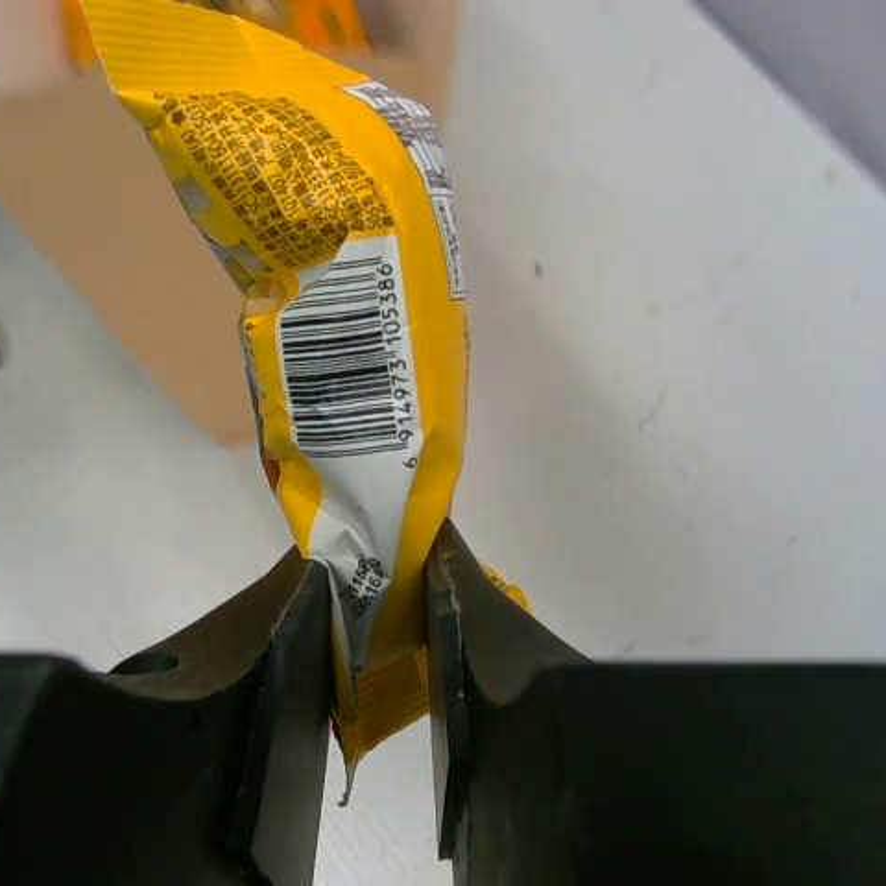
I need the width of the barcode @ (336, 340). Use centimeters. 1.7
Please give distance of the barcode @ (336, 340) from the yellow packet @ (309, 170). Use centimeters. 2.5
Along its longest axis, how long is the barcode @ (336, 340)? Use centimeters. 2.9
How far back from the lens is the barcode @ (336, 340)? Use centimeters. 10.9
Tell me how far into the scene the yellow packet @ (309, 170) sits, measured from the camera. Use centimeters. 10.5
